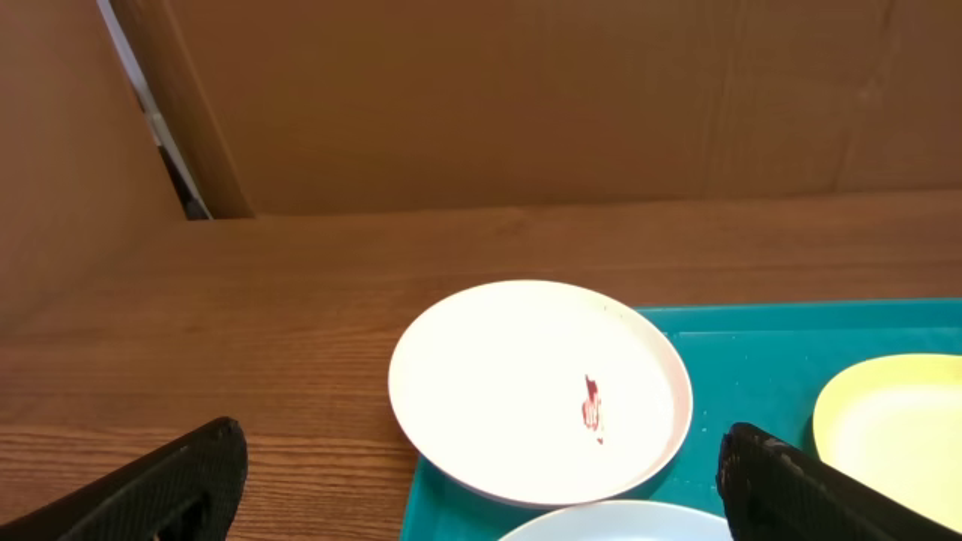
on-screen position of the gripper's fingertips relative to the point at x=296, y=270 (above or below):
below
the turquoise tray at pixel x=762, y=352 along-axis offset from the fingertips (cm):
21
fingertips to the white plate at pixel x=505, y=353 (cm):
25
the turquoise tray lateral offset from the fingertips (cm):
right 20
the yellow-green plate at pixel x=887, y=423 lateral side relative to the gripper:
right
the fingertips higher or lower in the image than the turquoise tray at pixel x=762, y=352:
lower
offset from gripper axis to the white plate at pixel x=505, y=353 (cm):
right 2, down 13
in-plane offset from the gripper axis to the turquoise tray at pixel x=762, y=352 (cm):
right 20, down 13
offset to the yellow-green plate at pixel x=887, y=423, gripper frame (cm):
right 23, down 13, forward 14
